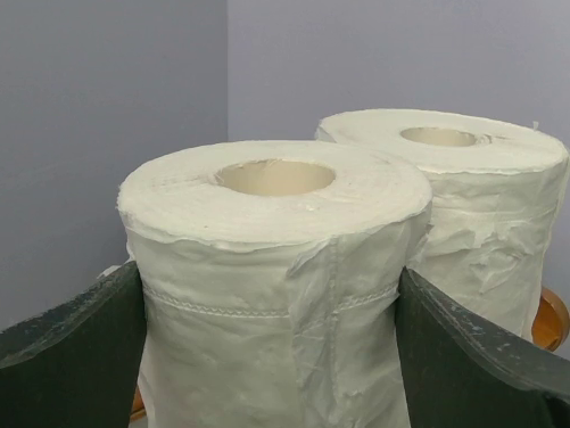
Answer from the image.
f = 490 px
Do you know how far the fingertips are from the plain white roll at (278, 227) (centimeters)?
3.6 centimeters.

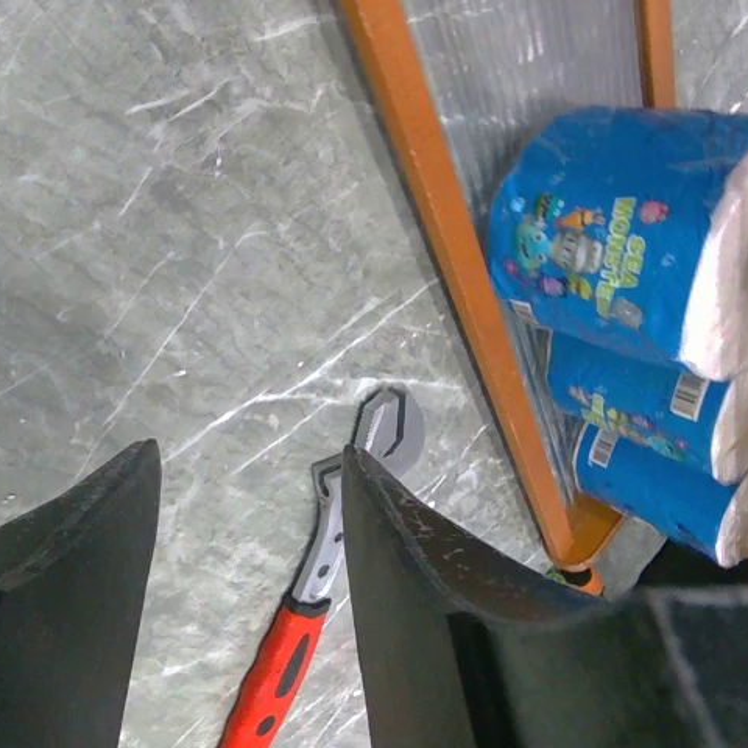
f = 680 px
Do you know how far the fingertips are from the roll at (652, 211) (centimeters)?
21.6 centimeters.

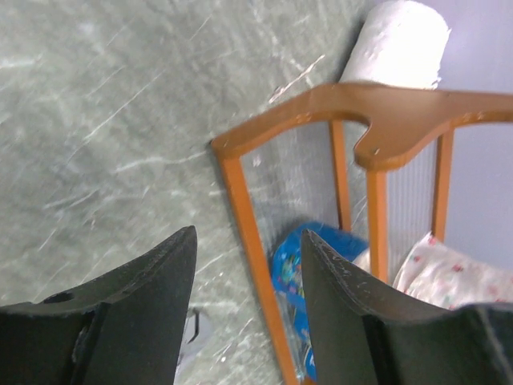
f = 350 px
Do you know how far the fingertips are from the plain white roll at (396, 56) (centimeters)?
32.4 centimeters.

